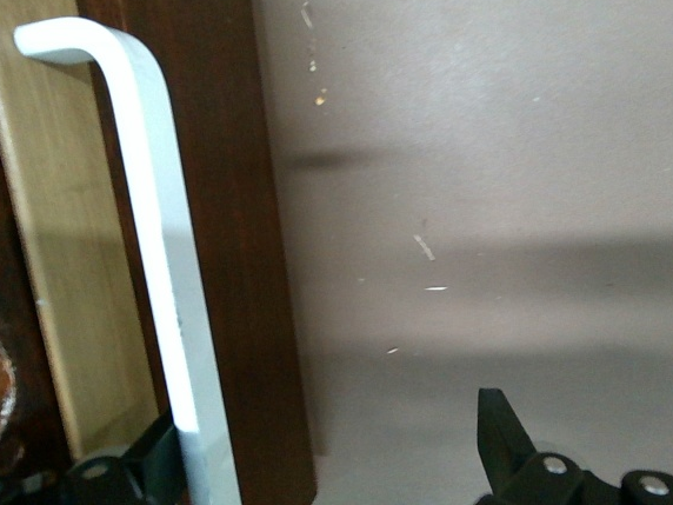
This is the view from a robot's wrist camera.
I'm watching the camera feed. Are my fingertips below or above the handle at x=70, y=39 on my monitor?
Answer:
Below.
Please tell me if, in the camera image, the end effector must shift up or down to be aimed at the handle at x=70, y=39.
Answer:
Up.
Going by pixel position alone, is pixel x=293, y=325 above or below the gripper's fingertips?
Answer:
Above.
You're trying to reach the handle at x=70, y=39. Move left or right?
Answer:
Left.
